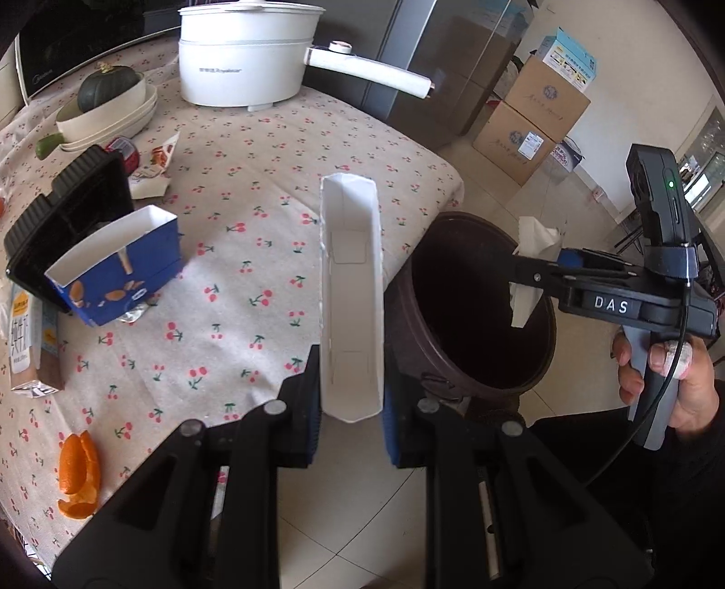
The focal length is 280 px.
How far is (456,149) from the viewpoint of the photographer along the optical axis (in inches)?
42.29

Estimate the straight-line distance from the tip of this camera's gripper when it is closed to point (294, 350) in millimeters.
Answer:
71

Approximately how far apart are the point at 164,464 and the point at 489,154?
1.464 meters

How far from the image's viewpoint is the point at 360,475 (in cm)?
42.4

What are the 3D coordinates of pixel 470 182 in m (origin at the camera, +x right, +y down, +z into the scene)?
(0.466, -0.399, 0.961)

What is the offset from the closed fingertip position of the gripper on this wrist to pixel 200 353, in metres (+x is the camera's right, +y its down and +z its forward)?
(-0.108, 0.015, 0.045)

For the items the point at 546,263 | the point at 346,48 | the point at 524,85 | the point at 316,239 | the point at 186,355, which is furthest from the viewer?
the point at 524,85

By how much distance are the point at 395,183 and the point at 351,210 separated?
9.32 inches

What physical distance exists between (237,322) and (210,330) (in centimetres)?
2.2

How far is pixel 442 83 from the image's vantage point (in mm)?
546

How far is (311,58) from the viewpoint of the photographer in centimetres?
32.5

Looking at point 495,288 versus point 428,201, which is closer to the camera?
point 428,201

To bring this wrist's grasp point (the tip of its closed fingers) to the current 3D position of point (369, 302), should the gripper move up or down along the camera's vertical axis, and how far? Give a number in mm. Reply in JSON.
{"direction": "up", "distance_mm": 28}

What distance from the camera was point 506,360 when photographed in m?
0.386

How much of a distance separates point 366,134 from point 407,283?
0.245 metres

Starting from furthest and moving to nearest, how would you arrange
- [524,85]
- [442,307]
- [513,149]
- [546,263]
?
[513,149], [524,85], [442,307], [546,263]

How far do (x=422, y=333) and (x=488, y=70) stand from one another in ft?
3.379

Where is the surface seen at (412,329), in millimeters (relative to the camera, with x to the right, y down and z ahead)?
(62, 44, 273)

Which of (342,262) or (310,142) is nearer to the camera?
(342,262)

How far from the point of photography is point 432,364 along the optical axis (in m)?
0.262

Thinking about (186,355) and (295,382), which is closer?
(295,382)

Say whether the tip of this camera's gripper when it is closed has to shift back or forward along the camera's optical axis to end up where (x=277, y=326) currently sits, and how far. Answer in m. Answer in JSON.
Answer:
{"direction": "forward", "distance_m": 0.063}

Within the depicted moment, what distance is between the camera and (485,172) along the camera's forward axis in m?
1.057

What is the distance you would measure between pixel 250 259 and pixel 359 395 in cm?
15.5

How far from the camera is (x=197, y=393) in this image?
0.537ft

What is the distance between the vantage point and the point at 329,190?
0.356 feet

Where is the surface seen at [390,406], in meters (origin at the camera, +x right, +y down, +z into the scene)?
(0.013, 0.038, 0.080)
